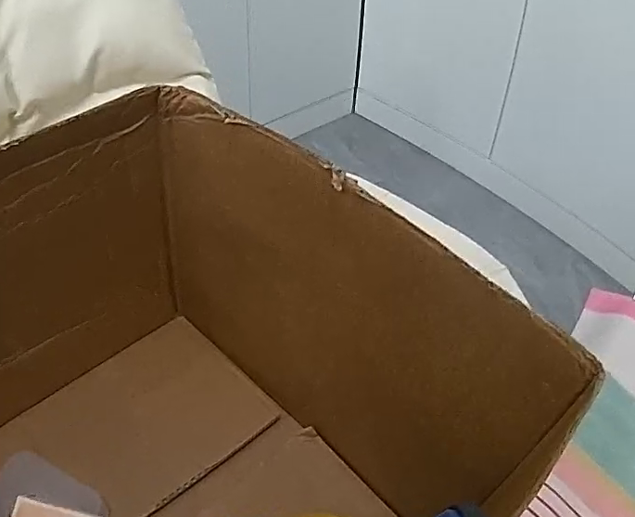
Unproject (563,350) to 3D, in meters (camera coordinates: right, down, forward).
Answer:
(0.102, 0.033, 0.217)

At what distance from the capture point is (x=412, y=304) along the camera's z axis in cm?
27.2

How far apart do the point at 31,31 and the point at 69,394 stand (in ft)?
1.009

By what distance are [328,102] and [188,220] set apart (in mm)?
1173

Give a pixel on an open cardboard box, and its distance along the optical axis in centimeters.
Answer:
(345, 259), 29.2 centimeters

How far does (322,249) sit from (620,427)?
0.940 feet

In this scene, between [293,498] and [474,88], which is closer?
[293,498]

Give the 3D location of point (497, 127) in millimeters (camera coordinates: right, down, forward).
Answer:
(426, -310, 1273)

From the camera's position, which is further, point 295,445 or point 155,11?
point 155,11

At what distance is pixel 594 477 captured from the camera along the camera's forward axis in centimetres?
35.9

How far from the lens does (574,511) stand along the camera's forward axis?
13.32 inches

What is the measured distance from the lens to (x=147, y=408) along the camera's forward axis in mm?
405

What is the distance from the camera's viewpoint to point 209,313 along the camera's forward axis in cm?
43.3

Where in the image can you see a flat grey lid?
[30,491]

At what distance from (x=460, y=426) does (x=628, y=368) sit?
252 mm

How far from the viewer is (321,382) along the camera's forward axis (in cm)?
36.2

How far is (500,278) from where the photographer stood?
393 mm

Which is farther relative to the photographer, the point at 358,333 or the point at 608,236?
the point at 608,236

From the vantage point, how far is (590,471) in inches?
14.22
